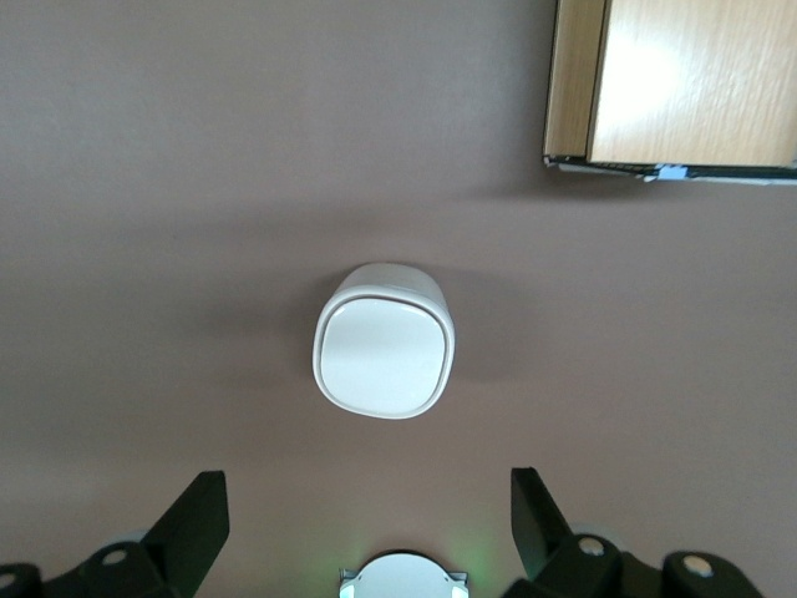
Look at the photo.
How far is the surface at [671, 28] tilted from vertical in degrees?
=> 90
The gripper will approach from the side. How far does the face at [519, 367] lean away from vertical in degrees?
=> 90
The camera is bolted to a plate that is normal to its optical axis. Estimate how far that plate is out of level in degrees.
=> 18
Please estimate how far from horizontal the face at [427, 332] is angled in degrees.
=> 2
